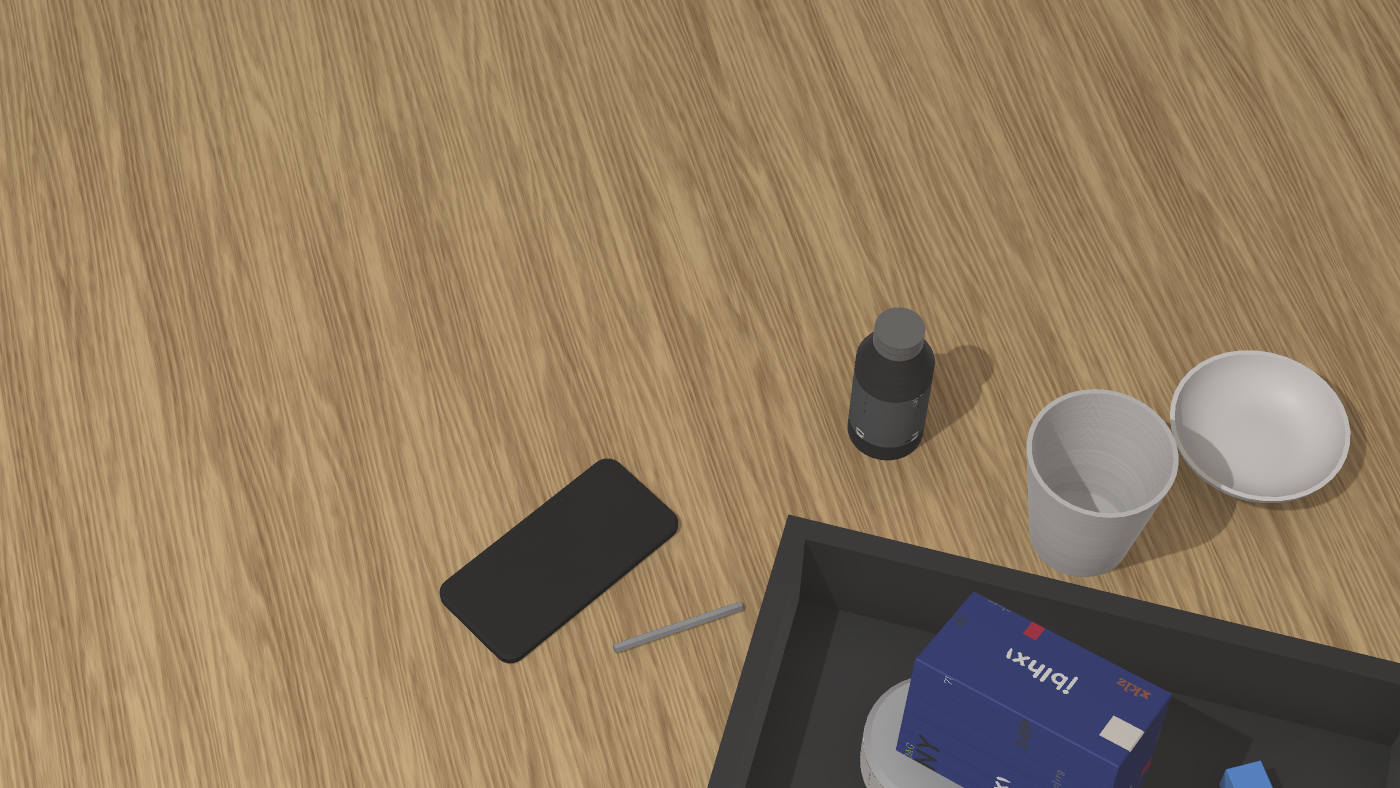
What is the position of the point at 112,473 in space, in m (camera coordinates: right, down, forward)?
(-0.361, 0.049, 1.513)

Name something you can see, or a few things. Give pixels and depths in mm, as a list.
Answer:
- box (1026,708): 1289 mm
- bottle (891,386): 1462 mm

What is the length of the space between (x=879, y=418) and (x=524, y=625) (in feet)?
0.813

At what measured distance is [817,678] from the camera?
1.440 meters

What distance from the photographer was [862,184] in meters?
1.648

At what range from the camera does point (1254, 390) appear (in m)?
1.551

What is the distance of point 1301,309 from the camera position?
1.596 metres

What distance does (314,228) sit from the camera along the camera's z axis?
5.314 ft

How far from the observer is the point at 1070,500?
1509 mm

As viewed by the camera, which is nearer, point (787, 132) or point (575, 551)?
point (575, 551)

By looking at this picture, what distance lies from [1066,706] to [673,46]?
2.038 ft

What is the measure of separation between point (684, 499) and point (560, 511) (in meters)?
0.077

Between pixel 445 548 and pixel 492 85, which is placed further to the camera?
pixel 492 85

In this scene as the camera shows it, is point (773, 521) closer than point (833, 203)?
Yes

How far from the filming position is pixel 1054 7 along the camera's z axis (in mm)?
1738

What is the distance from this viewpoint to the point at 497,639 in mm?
1445

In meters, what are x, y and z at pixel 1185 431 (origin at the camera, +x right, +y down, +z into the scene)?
(0.302, 0.023, 1.529)

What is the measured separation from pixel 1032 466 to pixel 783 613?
6.69 inches
